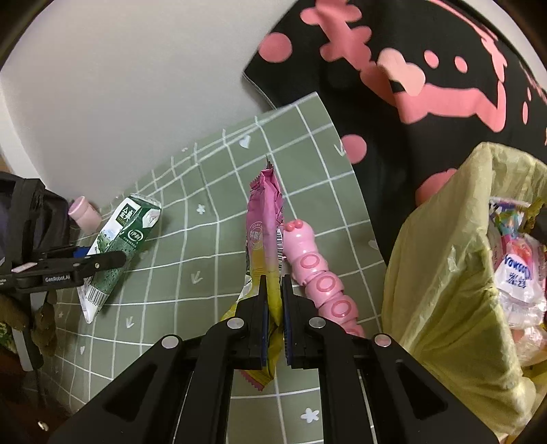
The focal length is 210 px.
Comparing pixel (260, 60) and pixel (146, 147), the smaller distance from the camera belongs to pixel (260, 60).
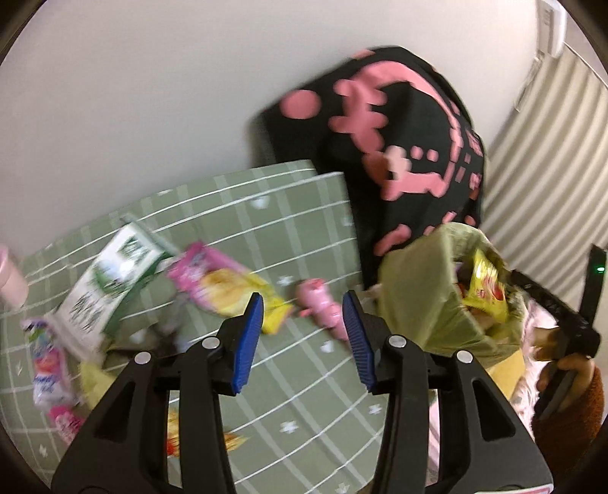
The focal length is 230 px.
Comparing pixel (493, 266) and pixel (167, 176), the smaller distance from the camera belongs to pixel (167, 176).
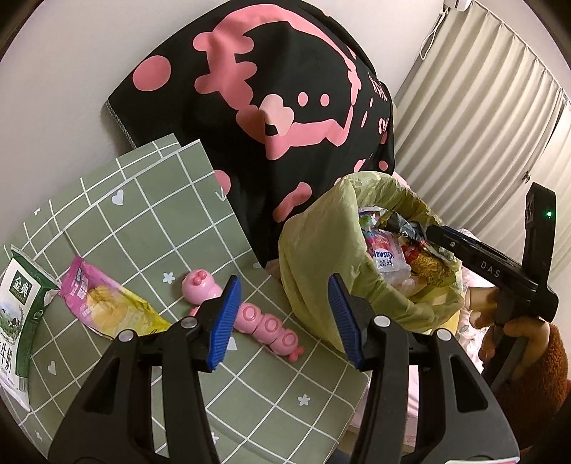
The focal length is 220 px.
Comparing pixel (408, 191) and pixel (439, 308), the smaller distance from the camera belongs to pixel (439, 308).
